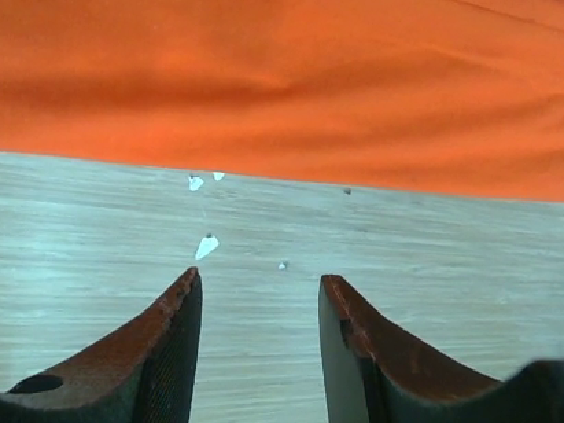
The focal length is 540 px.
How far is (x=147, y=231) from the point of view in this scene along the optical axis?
0.775ft

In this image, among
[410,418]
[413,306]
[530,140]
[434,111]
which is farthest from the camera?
[413,306]

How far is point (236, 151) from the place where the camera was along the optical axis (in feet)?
0.702

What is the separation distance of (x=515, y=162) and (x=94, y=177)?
8.01 inches

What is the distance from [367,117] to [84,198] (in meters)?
0.119

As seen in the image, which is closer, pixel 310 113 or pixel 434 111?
pixel 310 113

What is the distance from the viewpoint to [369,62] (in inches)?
8.07

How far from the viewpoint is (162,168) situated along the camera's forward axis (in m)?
0.214

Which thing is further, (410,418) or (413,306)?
(413,306)

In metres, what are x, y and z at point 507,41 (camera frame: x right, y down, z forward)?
(0.091, -0.068, 0.217)

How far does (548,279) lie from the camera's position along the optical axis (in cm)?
38.6

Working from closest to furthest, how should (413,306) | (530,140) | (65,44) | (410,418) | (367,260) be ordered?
(410,418), (65,44), (530,140), (367,260), (413,306)

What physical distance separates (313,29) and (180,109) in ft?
0.179

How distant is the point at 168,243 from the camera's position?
0.246 meters

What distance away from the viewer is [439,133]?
0.242 m

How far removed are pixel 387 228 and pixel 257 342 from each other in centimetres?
10.9

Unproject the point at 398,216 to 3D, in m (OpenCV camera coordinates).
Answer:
(0.061, 0.003, 0.282)

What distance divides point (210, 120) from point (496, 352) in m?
0.361

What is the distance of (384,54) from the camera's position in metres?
0.204

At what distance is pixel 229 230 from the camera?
0.824ft

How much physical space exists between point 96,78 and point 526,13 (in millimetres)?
162

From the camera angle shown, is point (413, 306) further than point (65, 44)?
Yes

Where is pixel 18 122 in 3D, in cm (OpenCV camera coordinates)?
(-8.7, -2.9, 17.6)
